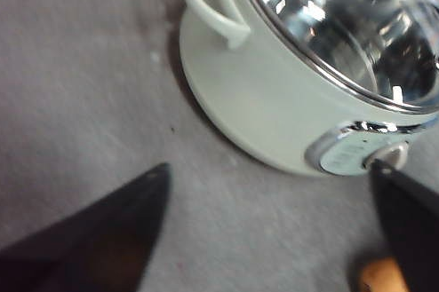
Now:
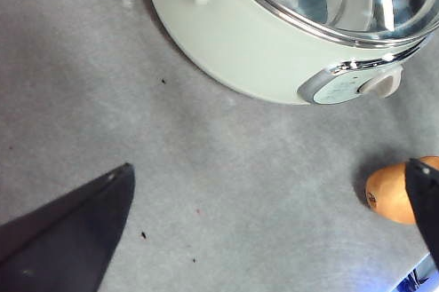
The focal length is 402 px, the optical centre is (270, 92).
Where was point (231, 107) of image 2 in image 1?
[232, 167]
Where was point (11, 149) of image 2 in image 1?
[8, 157]
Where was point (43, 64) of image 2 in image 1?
[65, 89]
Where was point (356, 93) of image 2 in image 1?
[361, 167]
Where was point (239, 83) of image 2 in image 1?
[247, 137]
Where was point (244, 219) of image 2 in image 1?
[228, 287]
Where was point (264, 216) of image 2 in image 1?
[249, 288]
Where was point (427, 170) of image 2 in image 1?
on the gripper
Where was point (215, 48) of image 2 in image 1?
[233, 95]
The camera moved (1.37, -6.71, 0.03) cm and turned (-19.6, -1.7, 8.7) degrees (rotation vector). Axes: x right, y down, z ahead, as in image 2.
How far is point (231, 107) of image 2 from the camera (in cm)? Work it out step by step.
In image 1: (232, 167)
Lens distortion: small
With the camera's turn undone = (232, 167) rotated by (19.6, 1.7, -8.7) degrees = (245, 33)
Disparity in y = 33 - 107 = -74 px
Pixels from centre = 33 - 92 = -59 px
Depth = (focal length * move down - pixels from centre * move ahead) / disparity = (402 * (-6.71) - (-59) * 0.03) / (-74) = (-2697.42 - (-1.77)) / (-74) = -2695.65 / (-74) = 36.4 cm
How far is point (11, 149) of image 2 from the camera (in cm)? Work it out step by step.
In image 1: (8, 157)
Lens distortion: small
With the camera's turn undone = (8, 157) rotated by (19.6, 1.7, -8.7) degrees = (30, 56)
Disparity in y = 56 - 149 = -93 px
Pixels from centre = 56 - 92 = -36 px
Depth = (focal length * move down - pixels from centre * move ahead) / disparity = (402 * (-6.71) - (-36) * 0.03) / (-93) = (-2697.42 - (-1.08)) / (-93) = -2696.34 / (-93) = 29.0 cm
